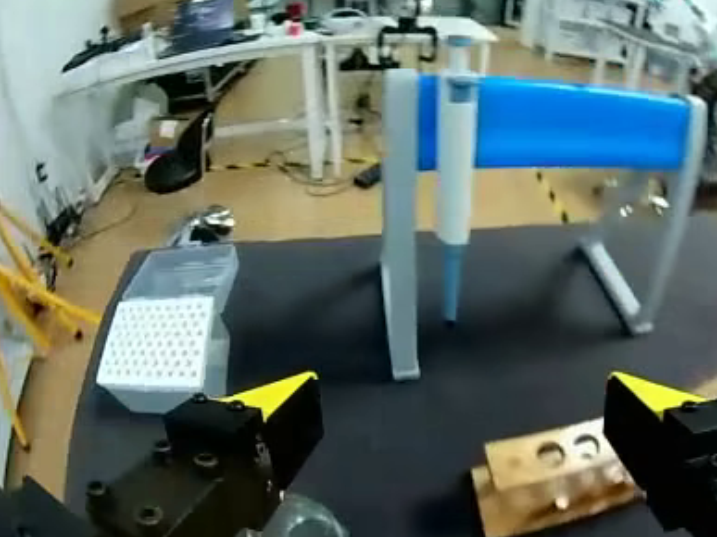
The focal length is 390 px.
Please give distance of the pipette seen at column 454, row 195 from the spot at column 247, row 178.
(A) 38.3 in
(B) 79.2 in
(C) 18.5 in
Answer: (B) 79.2 in
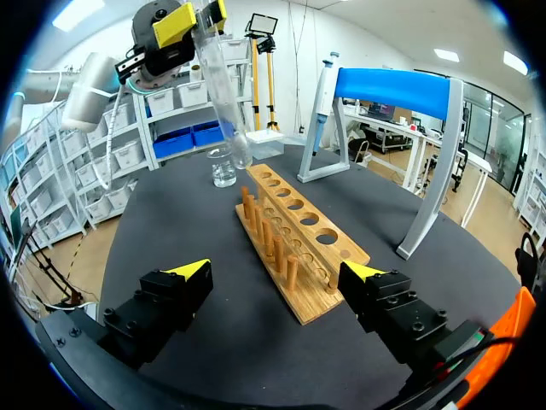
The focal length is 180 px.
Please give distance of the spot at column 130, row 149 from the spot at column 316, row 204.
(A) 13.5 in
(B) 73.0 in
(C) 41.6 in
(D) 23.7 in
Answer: (B) 73.0 in
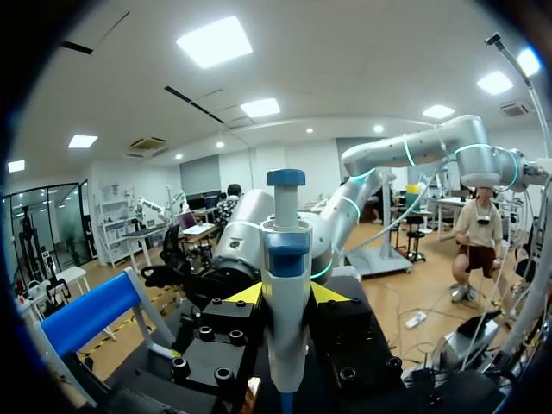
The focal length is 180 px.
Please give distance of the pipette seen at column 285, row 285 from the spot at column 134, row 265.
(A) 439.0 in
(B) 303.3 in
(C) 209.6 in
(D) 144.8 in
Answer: (D) 144.8 in
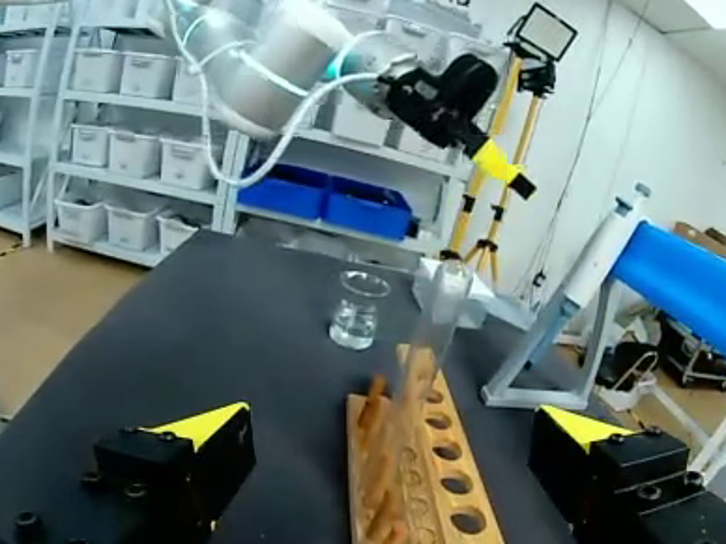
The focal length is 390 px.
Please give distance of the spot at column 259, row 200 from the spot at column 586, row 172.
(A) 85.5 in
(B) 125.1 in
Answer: (A) 85.5 in
